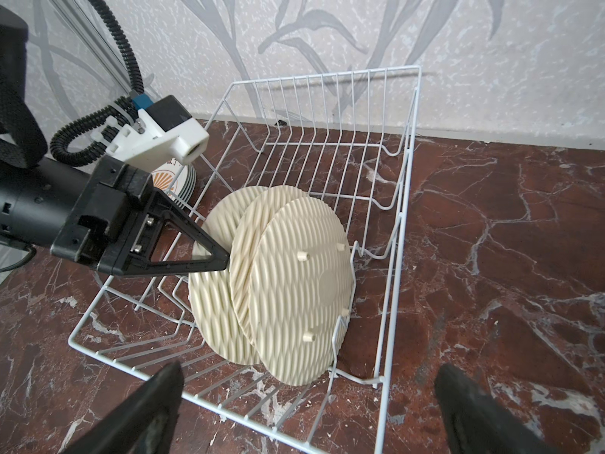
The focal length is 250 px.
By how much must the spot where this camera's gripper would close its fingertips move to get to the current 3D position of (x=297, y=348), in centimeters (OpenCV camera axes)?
(-0.7, 5.3, 14.0)

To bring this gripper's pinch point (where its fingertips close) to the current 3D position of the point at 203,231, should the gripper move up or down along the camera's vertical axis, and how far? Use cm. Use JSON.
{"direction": "up", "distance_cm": 4.8}

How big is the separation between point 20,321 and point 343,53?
0.741 metres

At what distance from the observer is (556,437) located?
23.3 centimetres

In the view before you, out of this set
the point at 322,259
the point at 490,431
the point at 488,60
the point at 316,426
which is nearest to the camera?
the point at 490,431

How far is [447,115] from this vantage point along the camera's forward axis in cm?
45.7

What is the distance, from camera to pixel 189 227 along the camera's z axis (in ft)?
0.709

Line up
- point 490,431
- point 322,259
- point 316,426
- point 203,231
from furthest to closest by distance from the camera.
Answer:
point 316,426 > point 322,259 > point 203,231 > point 490,431

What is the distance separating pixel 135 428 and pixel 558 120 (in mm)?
594

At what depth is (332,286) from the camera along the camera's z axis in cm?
27.2

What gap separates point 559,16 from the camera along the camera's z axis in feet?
1.023

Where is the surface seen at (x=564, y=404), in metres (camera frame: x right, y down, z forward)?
(0.256, 0.161, 0.243)

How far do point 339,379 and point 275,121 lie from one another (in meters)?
0.529

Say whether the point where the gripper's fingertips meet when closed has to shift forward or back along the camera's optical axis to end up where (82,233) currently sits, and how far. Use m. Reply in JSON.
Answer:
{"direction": "forward", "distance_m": 0.059}

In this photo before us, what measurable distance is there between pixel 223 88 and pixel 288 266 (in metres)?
0.550

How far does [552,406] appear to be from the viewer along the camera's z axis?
0.244 meters

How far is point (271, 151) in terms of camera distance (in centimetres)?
53.2

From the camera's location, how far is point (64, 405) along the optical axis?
370mm

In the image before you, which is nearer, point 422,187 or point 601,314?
point 601,314

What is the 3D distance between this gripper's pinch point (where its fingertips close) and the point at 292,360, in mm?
154

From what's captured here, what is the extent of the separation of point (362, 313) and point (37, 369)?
51.9cm

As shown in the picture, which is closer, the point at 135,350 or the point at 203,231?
the point at 203,231

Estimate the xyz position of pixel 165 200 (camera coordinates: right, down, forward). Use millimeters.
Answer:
(-107, -19, 203)

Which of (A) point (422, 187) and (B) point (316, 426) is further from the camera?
(A) point (422, 187)

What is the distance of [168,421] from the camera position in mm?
86

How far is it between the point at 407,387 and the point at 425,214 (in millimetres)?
220

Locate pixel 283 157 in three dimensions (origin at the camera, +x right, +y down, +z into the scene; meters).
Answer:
(-0.038, -0.130, 0.519)
